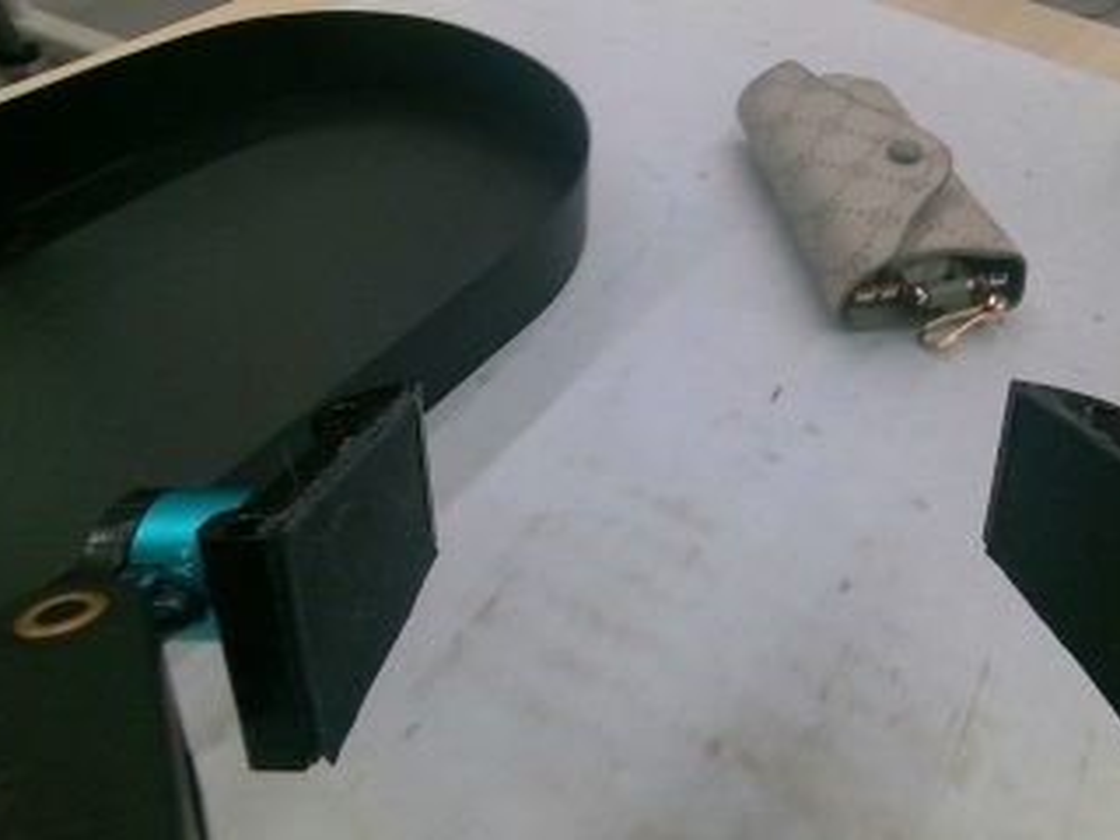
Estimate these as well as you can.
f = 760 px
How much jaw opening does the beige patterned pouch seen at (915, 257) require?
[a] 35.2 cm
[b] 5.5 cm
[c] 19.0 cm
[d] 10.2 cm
b
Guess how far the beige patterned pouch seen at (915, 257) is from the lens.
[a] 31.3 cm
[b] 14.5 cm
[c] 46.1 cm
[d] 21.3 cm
d
